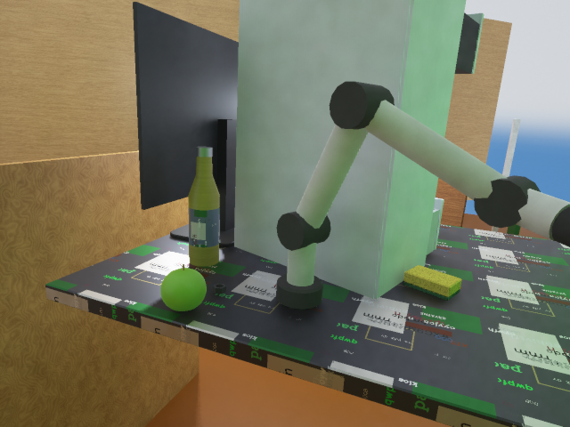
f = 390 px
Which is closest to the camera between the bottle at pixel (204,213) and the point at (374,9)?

Going with the point at (374,9).

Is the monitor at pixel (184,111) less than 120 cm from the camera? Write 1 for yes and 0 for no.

1

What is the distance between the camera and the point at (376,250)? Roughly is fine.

Roughly 65 cm from the viewpoint.

